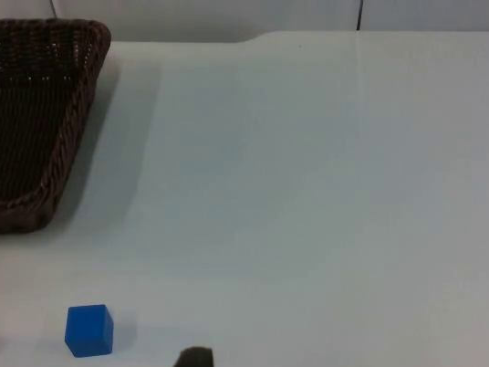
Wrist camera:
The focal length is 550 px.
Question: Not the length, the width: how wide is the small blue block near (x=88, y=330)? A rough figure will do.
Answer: 4 centimeters

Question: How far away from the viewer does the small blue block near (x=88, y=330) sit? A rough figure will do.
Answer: 42 centimeters

